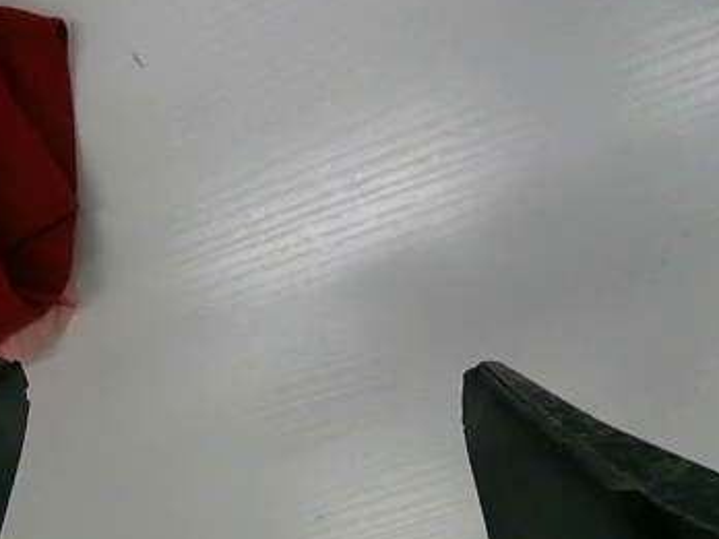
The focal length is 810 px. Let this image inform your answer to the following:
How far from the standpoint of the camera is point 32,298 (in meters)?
0.301

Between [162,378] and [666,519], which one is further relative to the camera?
[162,378]

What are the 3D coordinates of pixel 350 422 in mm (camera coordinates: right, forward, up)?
(-4, 323, -61)

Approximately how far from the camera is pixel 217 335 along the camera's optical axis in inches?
12.97

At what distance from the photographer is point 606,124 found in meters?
0.298

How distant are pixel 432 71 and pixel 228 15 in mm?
84

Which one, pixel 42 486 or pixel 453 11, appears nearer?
pixel 453 11

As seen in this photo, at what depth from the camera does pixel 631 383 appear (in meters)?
0.304

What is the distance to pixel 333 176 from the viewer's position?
0.316 meters

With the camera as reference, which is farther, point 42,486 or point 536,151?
point 42,486

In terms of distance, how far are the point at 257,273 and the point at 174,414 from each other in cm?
7.1

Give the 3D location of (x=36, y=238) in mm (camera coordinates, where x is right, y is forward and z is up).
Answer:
(-129, 311, 12)

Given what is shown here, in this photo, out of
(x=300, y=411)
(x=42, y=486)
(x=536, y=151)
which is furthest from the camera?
(x=42, y=486)

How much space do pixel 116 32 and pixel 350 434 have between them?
0.190m

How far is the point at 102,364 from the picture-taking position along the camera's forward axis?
13.37 inches

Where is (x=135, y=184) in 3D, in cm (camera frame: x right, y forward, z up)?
(-9.4, 33.0, 3.5)

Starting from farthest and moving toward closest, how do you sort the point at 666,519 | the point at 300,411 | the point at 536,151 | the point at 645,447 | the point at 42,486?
the point at 42,486 → the point at 300,411 → the point at 536,151 → the point at 645,447 → the point at 666,519

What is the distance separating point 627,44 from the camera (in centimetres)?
29.4

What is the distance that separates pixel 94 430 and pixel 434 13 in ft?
0.729

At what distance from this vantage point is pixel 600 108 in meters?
0.298

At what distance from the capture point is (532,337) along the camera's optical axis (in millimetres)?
309

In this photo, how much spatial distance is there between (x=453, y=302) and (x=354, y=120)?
79 millimetres

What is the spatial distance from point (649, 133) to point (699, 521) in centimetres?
24.1
